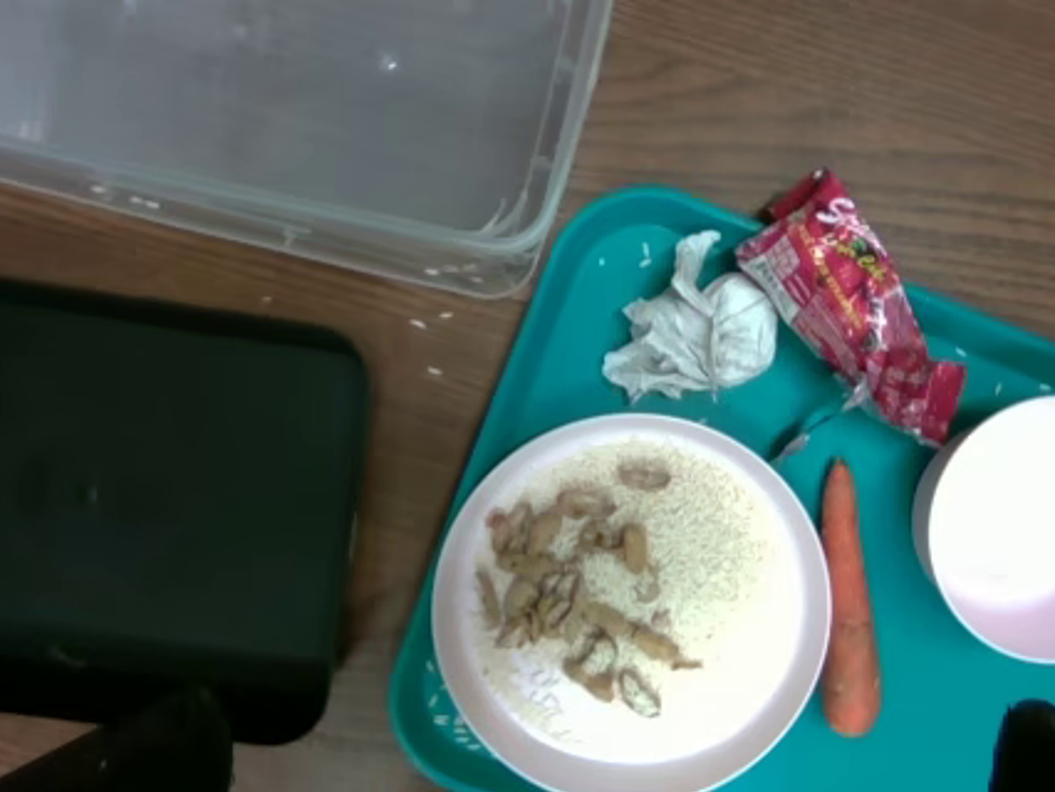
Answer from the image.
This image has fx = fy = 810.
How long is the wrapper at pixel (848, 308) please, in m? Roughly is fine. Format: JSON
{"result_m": 0.13}

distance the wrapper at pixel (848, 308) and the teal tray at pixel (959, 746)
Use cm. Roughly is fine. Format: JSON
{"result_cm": 23}

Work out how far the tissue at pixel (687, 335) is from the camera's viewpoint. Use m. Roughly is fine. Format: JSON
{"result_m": 0.36}

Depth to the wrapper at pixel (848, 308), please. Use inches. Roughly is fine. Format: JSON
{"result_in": 14}

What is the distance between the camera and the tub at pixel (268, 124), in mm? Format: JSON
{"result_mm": 375}

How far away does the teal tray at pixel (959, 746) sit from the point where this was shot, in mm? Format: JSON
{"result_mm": 407}

